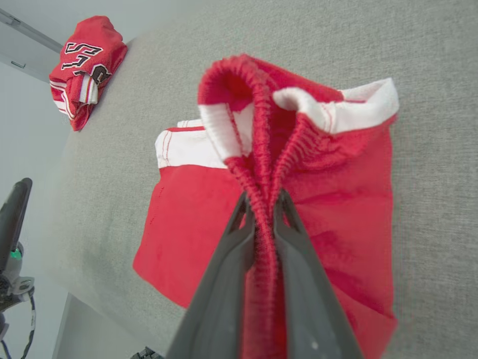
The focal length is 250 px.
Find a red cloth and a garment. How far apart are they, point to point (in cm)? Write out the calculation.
Red cloth: pixel (94, 50), depth ≈ 44.1 cm
Garment: pixel (307, 120), depth ≈ 9.3 cm
Gap in the image plane ≈ 37.2 cm
Depth gap = 44.1 − 9.3 = 34.8 cm
Distance = √(gap in the image plane² + depth gap²) = √(37.2² + 34.8²) = 50.9 cm
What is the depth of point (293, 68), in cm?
22.5
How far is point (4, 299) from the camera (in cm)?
22.5
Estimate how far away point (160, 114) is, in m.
0.325
